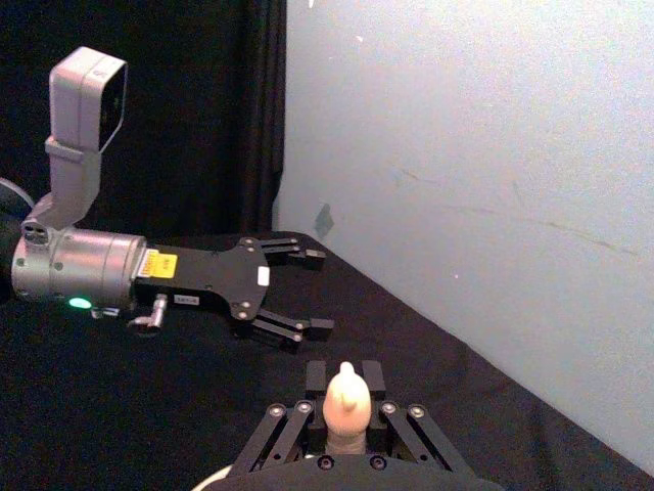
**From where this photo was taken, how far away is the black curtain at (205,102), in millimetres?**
It's roughly 848 millimetres from the lens.

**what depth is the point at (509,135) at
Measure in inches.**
Depth: 17.3 inches.

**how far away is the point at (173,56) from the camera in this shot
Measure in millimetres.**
It's about 792 millimetres away.

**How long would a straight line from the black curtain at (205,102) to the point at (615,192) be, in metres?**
Straight line: 0.754 metres.

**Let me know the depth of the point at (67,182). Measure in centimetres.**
23.3 centimetres, roughly.

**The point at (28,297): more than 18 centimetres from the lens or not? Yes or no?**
Yes.

